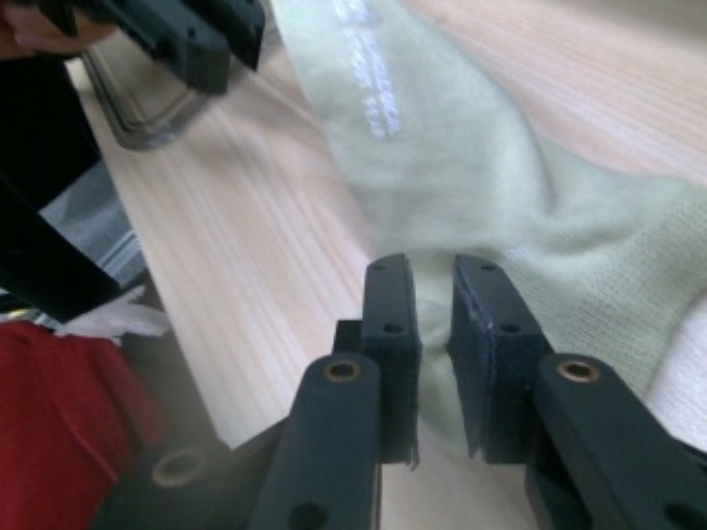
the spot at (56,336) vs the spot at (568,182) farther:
The spot at (56,336).
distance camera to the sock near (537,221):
10.3 cm.
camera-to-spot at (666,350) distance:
8.7 cm.
